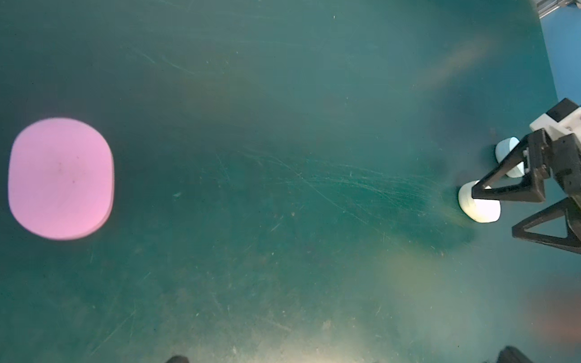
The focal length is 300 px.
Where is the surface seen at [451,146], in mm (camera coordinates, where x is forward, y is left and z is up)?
(357, -206, 41)

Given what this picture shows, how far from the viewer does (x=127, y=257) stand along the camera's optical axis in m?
0.20

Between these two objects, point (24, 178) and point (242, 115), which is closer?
point (24, 178)

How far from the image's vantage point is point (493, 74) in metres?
0.43

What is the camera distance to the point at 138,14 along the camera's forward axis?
23.1cm

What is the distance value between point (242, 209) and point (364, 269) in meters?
0.12

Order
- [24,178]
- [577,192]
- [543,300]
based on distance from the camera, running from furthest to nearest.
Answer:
1. [543,300]
2. [577,192]
3. [24,178]

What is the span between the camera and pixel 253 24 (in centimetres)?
26.7

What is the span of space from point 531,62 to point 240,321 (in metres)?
0.64

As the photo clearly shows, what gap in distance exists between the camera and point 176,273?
0.21m

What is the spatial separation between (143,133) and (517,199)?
323 millimetres

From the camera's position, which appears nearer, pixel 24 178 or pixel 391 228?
pixel 24 178

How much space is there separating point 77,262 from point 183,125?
3.86 inches

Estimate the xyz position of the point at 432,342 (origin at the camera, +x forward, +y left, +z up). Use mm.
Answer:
(289, -148, -156)

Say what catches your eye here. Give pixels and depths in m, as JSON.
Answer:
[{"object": "pink case", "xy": [61, 178], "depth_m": 0.174}]

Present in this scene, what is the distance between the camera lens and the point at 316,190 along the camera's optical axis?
0.26 meters

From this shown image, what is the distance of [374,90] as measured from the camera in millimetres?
315

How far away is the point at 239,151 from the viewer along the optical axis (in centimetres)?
24.2
